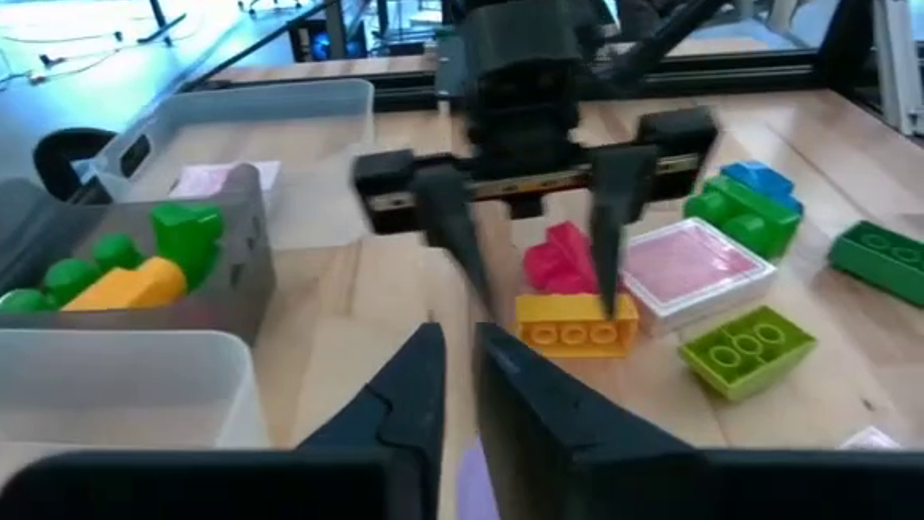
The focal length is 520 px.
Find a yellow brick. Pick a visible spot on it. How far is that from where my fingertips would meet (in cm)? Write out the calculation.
Where the fingertips would meet: at (464, 347), depth ≈ 11.0 cm
Yellow brick: at (567, 330), depth ≈ 28.4 cm
Ahead = object depth - fingertip depth = 28.4 - 11.0 = 17.4 cm
Right of the fingertips ≈ 7.3 cm
Down from the fingertips ≈ 2.2 cm
Total distance = √(ahead² + right² + down²) = √(17.4² + 7.3² + 2.2²) = 19.0 cm
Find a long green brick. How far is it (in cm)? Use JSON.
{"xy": [872, 252], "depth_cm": 31.0}
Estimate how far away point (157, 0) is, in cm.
409.0
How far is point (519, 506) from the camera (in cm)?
7.5
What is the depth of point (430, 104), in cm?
57.7
